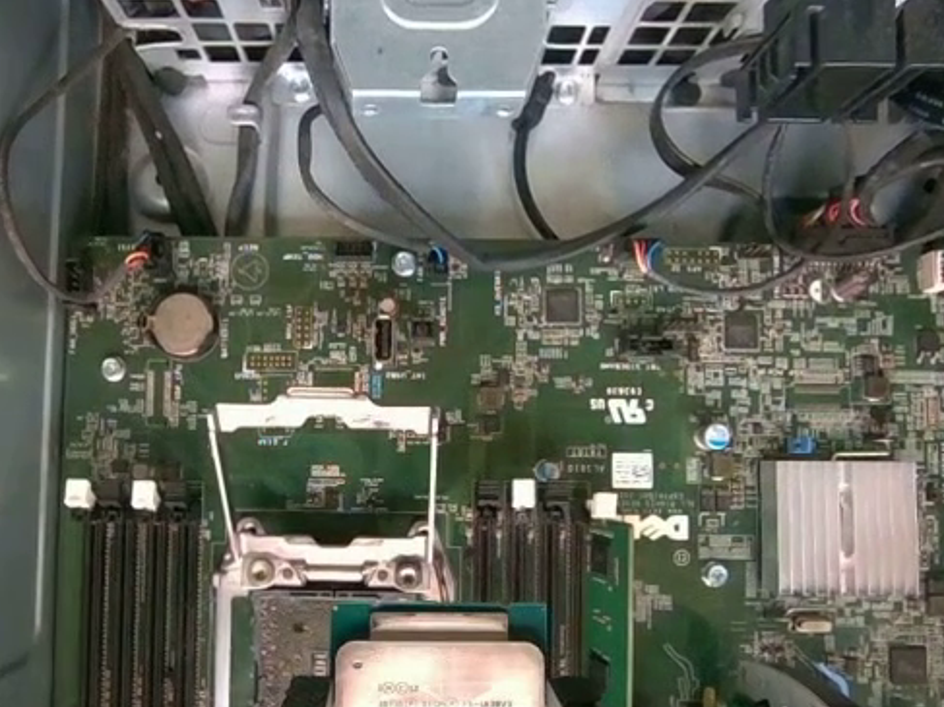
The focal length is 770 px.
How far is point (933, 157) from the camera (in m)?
0.23
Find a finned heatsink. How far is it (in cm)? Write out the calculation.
Position in the image: (838, 525)
Edges: (763, 530), (920, 527)
Size in the image = sqrt((920 - 763)^2 + (530 - 527)^2) = 157 px
Real size: about 4.7 cm
Depth = focal length * real size / size in the image = 770 * 4.7 / 157 = 23.1 cm
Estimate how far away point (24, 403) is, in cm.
23.1
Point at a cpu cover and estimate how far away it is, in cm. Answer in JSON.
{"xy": [324, 405], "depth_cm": 24.6}
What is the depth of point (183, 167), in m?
0.26
